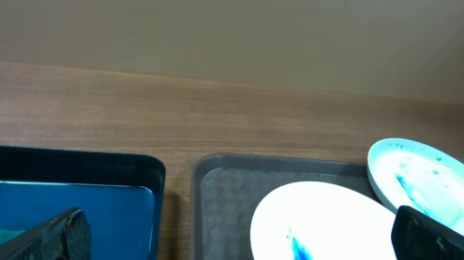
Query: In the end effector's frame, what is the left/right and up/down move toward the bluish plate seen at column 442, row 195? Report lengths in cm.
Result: right by 27, down by 20
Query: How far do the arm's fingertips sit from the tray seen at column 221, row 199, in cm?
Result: 25
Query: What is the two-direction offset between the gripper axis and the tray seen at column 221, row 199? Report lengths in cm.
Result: left by 2, down by 16
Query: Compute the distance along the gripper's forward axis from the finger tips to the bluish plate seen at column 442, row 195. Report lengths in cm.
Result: 25
